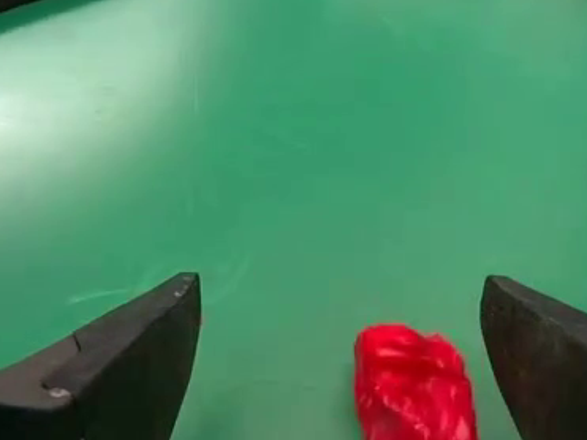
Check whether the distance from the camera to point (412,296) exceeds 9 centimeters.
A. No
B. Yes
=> B
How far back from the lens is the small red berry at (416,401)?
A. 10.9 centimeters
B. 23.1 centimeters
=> A
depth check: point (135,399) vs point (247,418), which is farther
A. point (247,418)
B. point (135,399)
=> A
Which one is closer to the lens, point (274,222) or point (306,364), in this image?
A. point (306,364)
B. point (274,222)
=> A
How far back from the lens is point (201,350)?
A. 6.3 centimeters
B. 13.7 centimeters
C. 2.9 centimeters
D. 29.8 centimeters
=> B
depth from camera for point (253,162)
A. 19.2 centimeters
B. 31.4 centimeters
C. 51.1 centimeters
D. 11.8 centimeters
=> A
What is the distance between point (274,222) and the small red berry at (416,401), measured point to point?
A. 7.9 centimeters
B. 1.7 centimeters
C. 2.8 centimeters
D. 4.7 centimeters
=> A
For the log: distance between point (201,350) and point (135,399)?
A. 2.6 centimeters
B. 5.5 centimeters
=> B
